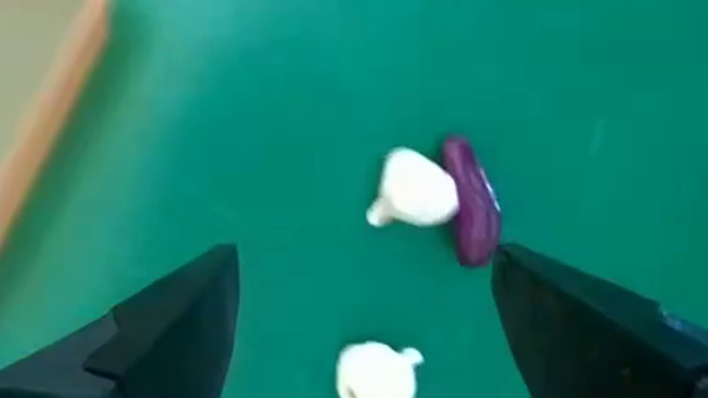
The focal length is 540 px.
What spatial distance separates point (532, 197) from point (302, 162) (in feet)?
0.365

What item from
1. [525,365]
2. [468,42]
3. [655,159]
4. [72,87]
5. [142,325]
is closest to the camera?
[142,325]

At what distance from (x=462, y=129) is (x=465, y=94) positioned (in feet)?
0.051

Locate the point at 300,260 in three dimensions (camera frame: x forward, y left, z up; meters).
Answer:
(0.239, 0.024, -0.027)

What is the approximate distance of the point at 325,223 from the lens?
23.8 cm

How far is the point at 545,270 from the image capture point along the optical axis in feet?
0.304

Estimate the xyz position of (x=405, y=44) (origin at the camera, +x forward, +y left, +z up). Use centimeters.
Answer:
(23.1, -2.2, 6.6)

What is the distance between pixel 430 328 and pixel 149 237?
0.447 ft

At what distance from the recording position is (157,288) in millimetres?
83

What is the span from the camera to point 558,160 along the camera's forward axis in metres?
0.260

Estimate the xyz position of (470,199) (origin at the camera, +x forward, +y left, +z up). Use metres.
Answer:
(0.232, -0.049, 0.000)

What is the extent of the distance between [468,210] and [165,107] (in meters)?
0.132

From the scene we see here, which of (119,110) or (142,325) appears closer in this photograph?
(142,325)

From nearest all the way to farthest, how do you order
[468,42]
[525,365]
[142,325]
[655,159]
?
1. [142,325]
2. [525,365]
3. [468,42]
4. [655,159]

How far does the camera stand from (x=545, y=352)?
90 mm

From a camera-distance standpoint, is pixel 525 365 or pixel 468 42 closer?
pixel 525 365

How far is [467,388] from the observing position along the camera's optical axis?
274 millimetres

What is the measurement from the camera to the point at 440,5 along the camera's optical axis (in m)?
0.231

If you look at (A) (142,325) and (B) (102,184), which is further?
(B) (102,184)

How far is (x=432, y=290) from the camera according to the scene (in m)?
0.258

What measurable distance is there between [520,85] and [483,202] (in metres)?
0.059

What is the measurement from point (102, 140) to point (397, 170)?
118mm

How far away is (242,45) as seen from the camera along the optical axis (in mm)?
214
